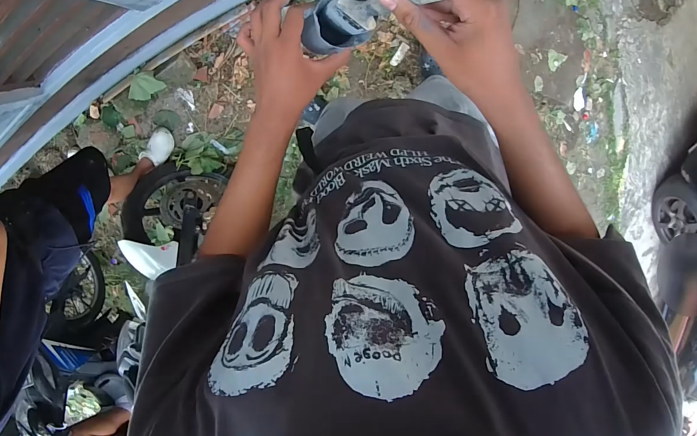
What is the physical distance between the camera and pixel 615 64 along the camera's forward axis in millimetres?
1439

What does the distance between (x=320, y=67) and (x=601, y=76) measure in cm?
188.3

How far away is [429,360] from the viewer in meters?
0.22

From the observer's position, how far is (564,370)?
0.596ft

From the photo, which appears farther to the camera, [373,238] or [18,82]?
[18,82]

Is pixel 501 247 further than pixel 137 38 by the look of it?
No

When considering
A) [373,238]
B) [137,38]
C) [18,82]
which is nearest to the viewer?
[373,238]

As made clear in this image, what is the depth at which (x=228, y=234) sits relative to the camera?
42.5 centimetres

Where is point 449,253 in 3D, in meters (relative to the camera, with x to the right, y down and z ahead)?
(0.080, 0.028, 0.278)

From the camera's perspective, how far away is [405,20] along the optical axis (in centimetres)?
24.3

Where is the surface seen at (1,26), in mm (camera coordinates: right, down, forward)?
(-579, -322, 325)

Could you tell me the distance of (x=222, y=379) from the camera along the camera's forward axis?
22.3 centimetres

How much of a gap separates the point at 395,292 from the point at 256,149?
9.59 inches

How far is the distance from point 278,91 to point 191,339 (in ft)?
0.90

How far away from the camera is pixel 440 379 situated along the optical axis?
201 millimetres

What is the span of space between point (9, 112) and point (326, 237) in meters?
0.95

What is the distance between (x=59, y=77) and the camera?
687 millimetres

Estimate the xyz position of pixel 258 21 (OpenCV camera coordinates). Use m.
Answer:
(-0.097, -0.219, 0.351)

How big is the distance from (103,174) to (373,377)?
3.222 feet

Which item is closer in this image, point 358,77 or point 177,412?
point 177,412

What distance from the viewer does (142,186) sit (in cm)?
122.7

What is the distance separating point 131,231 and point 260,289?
1.07m

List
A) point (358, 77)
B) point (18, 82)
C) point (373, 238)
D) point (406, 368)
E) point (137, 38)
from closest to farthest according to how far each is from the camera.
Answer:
point (406, 368) < point (373, 238) < point (18, 82) < point (137, 38) < point (358, 77)
